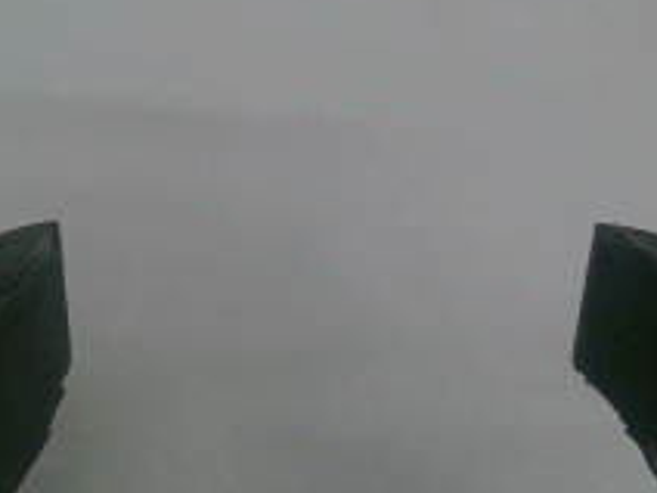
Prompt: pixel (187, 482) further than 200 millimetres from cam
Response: Nope

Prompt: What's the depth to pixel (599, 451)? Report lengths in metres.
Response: 0.141 metres

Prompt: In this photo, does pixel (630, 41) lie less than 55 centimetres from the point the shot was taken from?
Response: Yep

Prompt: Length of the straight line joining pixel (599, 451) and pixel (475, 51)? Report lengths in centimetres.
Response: 11.2 centimetres

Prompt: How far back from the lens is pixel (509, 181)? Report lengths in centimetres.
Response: 17.3 centimetres

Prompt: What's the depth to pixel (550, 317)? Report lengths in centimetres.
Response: 15.4 centimetres

